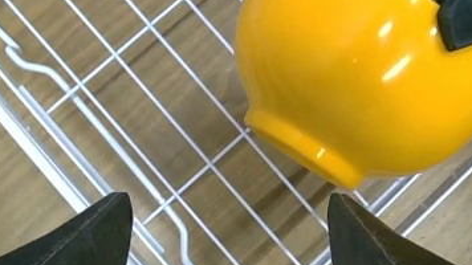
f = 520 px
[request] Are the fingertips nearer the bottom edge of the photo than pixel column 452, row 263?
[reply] No.
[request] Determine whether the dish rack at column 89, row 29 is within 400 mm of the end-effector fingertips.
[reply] Yes.
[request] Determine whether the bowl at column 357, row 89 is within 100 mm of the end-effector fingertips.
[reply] Yes.
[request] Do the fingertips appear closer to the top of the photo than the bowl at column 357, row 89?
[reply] No.
